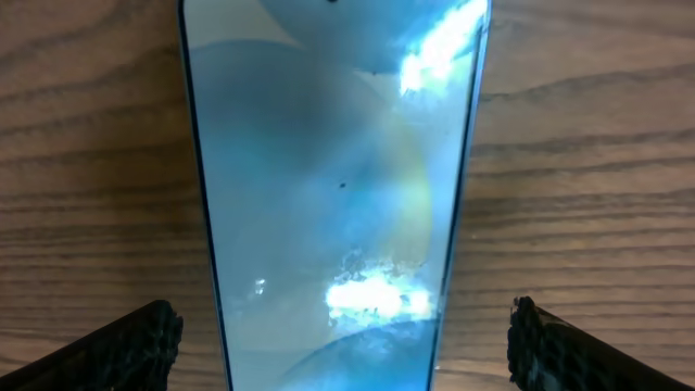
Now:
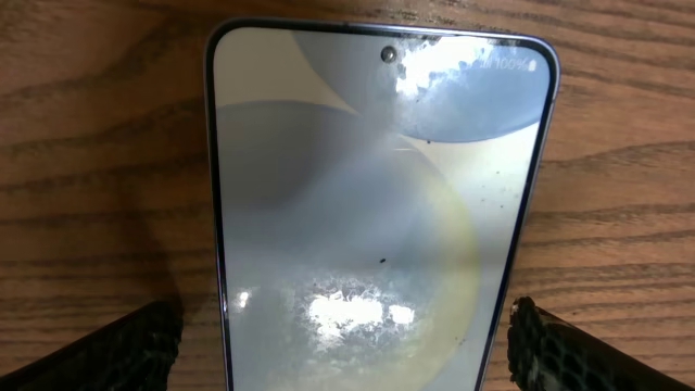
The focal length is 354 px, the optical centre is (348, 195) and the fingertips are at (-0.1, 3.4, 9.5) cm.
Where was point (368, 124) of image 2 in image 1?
[320, 59]
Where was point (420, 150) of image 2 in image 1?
[367, 82]
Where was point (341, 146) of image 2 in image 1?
[298, 80]
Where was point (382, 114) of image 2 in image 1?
[330, 49]
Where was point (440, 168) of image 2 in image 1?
[387, 98]
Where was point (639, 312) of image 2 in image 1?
[596, 243]
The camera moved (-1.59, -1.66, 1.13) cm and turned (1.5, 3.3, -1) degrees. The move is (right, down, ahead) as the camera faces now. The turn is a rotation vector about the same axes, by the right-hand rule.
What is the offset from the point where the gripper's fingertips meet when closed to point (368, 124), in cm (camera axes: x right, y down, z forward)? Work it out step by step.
In image 1: (320, 59)
Lens distortion: small
Corrected for the turn = (320, 59) rotated by (-1.5, -3.3, 1) degrees = (302, 68)
Parallax in x = 302 - 368 = -66 px
Pixels from centre = 302 - 348 = -46 px
Depth = (focal length * move right - pixels from centre * move ahead) / parallax = (354 * (-1.59) - (-46) * 1.13) / (-66) = (-562.86 - (-51.98)) / (-66) = -510.88 / (-66) = 7.7 cm
Right of the camera = (x - centre x) * depth / focal length = (368 - 348) * 7.7 / 354 = 0.4 cm
Down from the camera = (y - centre y) * depth / focal length = (124 - 195) * 7.7 / 354 = -1.5 cm
Offset = (right, down, depth) - fingertips = (0.4, -1.5, 7.7) - (-0.1, 3.4, 9.5) = (0.5, -4.9, -1.8) cm
Is that point where the fingertips would close? no
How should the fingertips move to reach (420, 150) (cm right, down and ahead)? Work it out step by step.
In image 1: (367, 82)
Lens distortion: small
Corrected for the turn = (367, 82) rotated by (-1.5, -3.3, 1) degrees = (348, 92)
Parallax in x = 348 - 420 = -72 px
Pixels from centre = 348 - 348 = 0 px
Depth = (focal length * move right - pixels from centre * move ahead) / parallax = (354 * (-1.59) - 0 * 1.13) / (-72) = (-562.86 - 0) / (-72) = -562.86 / (-72) = 7.8 cm
Right of the camera = (x - centre x) * depth / focal length = (420 - 348) * 7.8 / 354 = 1.6 cm
Down from the camera = (y - centre y) * depth / focal length = (150 - 195) * 7.8 / 354 = -1.0 cm
Offset = (right, down, depth) - fingertips = (1.6, -1.0, 7.8) - (-0.1, 3.4, 9.5) = (1.7, -4.4, -1.7) cm
Is that point where the fingertips would close? no
